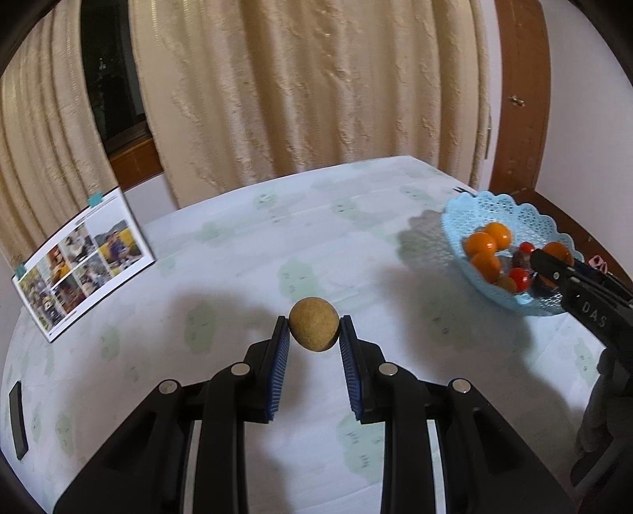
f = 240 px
How far is the small brown kiwi seen at (313, 323) from me, looking through this camera?
A. 5 cm
B. 11 cm
B
Is it the case that the basket seen at (510, 210) is closer to the camera than the point at (368, 445)?
A. Yes
B. No
B
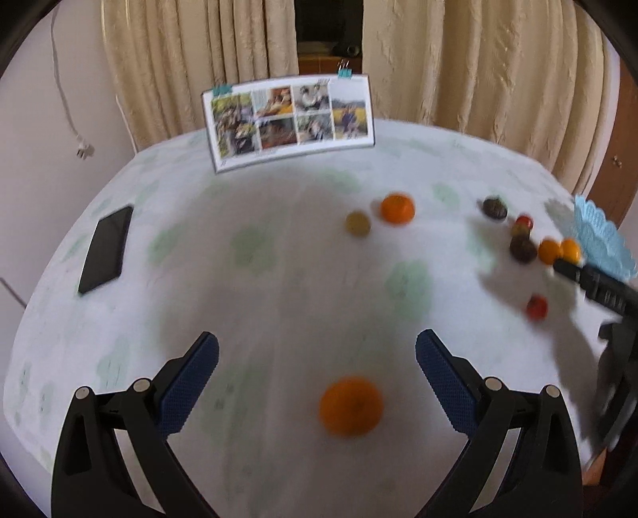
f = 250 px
How far is the blurred orange seen at (351, 406) from me, looking through this camera?
A. 7 cm
B. 4 cm
C. 21 cm
D. 12 cm
D
Is it the case that the point at (193, 100) is closer to the camera than the flat black phone seen at (107, 248)?
A. No
B. Yes
A
